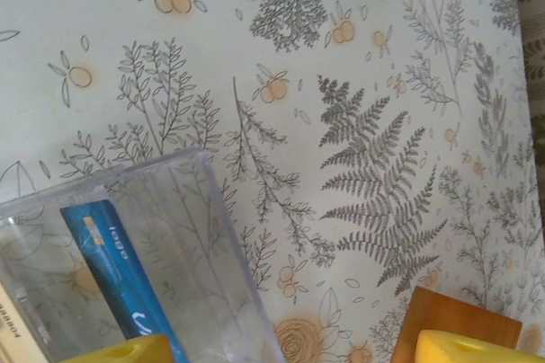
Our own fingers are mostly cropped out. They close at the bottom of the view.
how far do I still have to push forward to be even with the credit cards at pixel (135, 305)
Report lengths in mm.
33 millimeters
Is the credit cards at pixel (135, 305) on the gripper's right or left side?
Left
